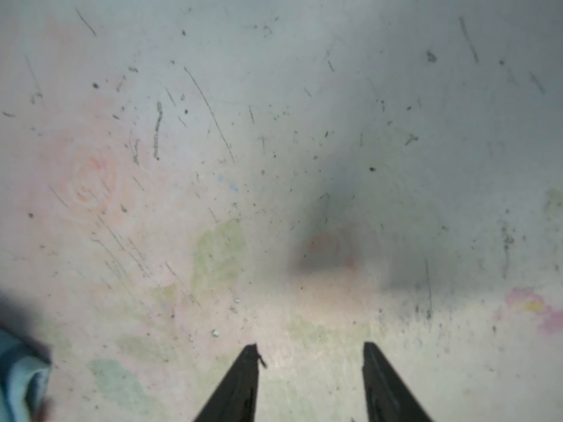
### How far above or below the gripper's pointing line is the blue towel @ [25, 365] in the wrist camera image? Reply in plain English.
Moving 68 mm down aligns it.

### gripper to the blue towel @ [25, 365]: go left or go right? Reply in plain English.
Left, I think.

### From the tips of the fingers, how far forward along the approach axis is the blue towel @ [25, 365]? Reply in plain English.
Still 39 mm.

